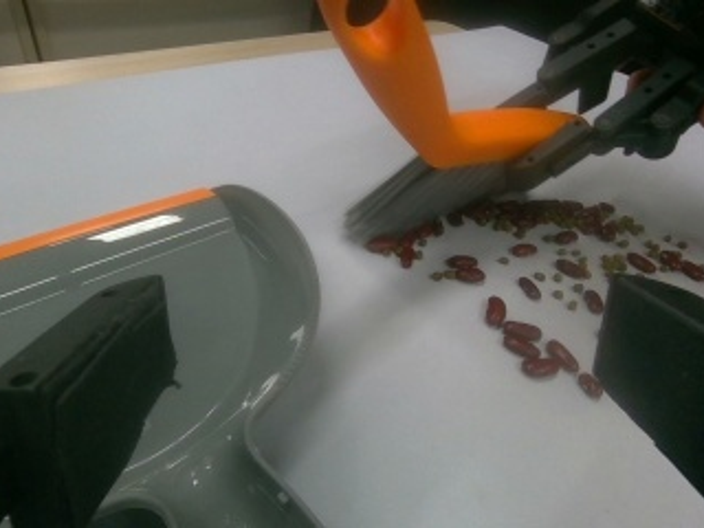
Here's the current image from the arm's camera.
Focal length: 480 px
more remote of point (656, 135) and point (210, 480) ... point (656, 135)
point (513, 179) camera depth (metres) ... 0.232
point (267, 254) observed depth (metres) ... 0.216
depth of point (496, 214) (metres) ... 0.287
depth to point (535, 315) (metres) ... 0.229
